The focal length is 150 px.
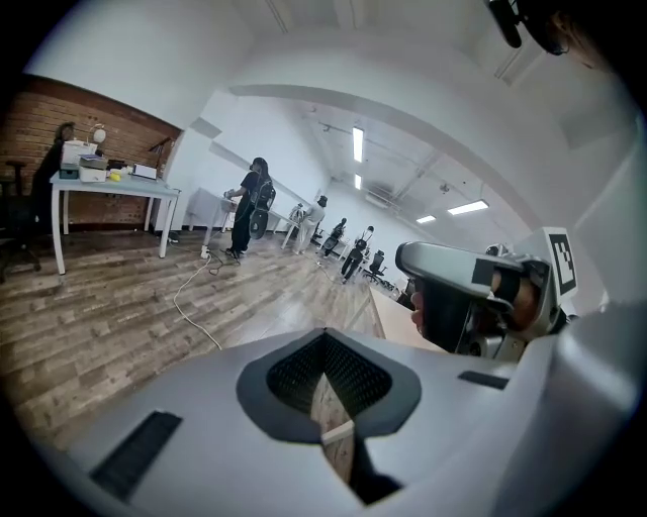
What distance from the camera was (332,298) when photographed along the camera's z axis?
2.67m

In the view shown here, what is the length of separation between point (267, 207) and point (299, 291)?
1376mm

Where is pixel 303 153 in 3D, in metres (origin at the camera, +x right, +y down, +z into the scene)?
(-0.498, -2.743, 3.635)

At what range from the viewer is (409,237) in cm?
546.6

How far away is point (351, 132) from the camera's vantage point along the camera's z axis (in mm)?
2727

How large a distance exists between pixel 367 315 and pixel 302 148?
4184 millimetres

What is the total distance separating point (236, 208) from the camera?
7.163 ft

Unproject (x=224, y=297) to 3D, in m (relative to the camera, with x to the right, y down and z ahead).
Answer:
(-1.002, 0.430, 1.387)

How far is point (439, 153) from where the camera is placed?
2098mm

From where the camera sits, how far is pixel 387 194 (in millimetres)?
5280

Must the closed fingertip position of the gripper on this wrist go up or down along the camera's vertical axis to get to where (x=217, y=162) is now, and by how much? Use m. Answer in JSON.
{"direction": "up", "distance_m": 1.525}

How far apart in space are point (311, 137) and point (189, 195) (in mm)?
3323

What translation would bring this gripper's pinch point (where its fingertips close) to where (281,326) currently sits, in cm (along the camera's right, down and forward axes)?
(-42.7, 67.7, 134.5)

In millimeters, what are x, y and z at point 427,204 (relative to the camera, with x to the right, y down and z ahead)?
(3544, -1743, 4426)

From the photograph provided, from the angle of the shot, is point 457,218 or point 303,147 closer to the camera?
point 303,147

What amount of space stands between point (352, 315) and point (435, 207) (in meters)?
4.56

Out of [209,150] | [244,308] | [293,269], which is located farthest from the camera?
[293,269]

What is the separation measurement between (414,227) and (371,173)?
270.6cm

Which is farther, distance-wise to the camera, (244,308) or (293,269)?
(293,269)

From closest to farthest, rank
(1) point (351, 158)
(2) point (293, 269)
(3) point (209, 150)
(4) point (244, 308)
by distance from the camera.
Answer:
(4) point (244, 308)
(3) point (209, 150)
(2) point (293, 269)
(1) point (351, 158)

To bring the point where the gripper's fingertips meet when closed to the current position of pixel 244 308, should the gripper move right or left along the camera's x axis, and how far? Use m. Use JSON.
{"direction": "left", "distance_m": 0.803}

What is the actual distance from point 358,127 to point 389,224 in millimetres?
4056

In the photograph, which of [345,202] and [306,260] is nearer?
[306,260]

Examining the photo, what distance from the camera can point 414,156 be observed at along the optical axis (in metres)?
2.63

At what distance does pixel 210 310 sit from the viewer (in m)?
1.14

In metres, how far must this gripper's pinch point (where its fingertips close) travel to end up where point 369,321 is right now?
2.67

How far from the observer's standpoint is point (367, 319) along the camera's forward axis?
2.46m
